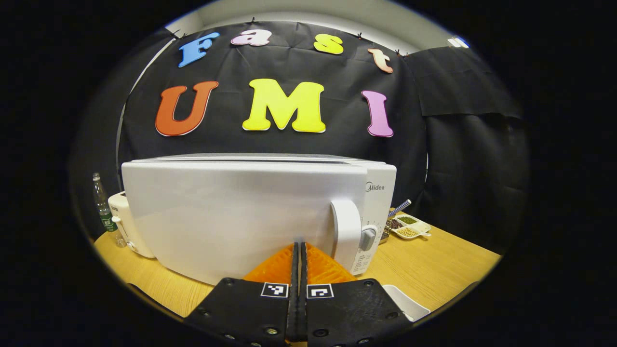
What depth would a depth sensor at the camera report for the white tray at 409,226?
37.3 cm
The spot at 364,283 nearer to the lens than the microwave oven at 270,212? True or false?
True
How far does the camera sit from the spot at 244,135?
53.0 cm
